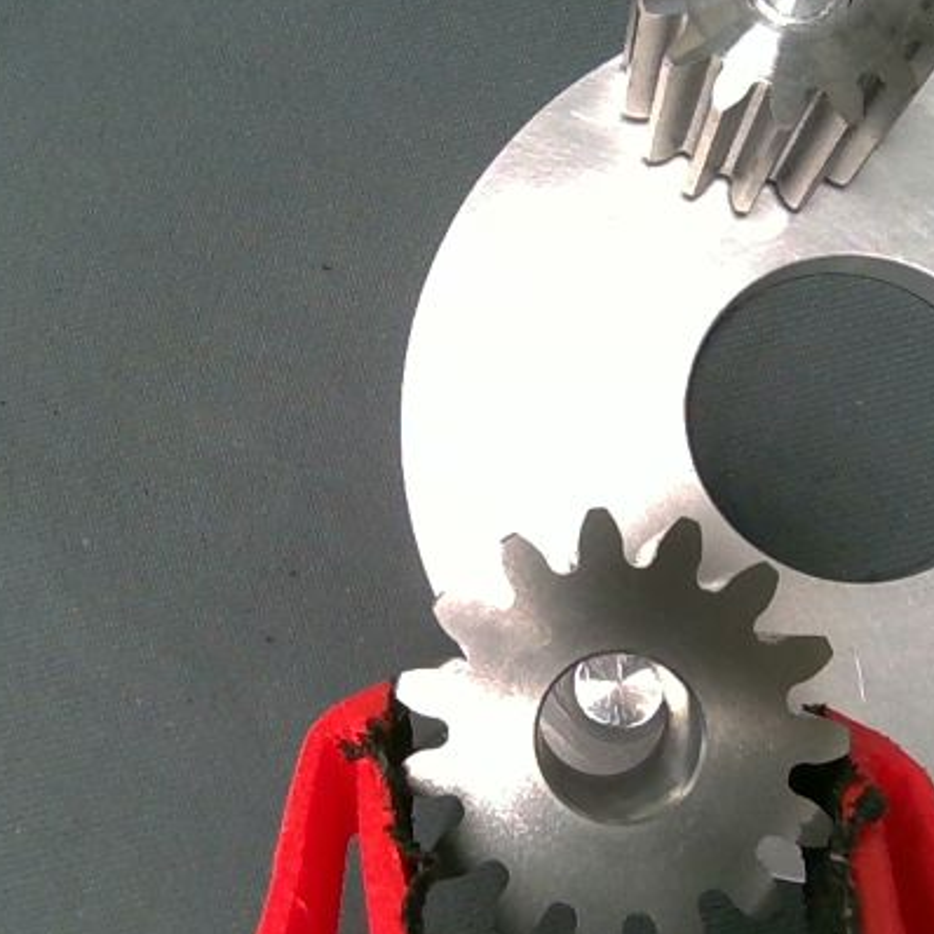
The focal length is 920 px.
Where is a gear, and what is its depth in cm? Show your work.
Position in the image: (780, 55)
Edge pixels: (630, 72), (930, 72)
Span in the image = 930 - 630 = 300 px
Actual span ≈ 4.0 cm
Distance from the camera = focal length · actual span / span in the image = 920 · 4.0 / 300 = 12.3 cm
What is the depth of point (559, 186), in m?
0.142
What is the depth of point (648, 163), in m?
0.141
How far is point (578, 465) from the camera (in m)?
0.137
